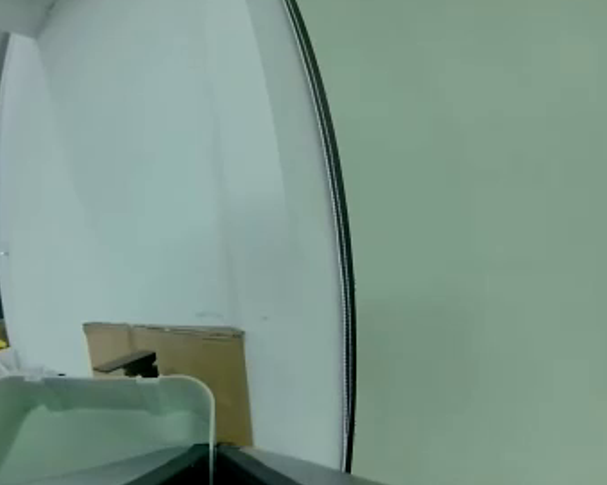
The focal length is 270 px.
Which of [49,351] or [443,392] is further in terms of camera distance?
[49,351]

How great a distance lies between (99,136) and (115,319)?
1.719ft

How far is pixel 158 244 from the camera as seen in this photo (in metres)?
0.50

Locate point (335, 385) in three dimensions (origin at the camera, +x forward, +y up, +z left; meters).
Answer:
(0.485, -0.268, -0.074)

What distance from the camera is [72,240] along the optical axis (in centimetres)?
66.8

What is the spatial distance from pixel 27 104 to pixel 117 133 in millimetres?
1233

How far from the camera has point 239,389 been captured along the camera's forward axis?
36.7 centimetres

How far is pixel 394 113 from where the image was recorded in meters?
0.56

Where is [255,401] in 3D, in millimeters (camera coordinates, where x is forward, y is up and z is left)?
(364, -242, 63)

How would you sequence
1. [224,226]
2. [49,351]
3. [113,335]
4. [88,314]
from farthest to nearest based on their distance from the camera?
[49,351] > [88,314] > [113,335] > [224,226]

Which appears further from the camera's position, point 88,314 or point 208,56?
point 88,314

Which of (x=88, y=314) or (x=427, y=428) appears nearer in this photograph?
(x=427, y=428)

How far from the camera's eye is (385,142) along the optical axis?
1.830 ft

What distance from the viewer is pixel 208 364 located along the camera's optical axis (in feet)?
1.28

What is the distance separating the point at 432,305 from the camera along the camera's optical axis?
0.50 meters

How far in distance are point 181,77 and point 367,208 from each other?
453 mm

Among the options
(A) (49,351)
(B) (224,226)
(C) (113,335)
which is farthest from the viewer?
(A) (49,351)

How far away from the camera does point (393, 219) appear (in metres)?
0.54

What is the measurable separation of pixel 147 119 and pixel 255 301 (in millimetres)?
482

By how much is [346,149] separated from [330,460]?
0.64 metres

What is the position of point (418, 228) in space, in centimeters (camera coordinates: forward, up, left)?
(52.7, 3.1, -21.5)

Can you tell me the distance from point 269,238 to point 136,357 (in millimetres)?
282

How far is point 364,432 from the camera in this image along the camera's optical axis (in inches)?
19.79
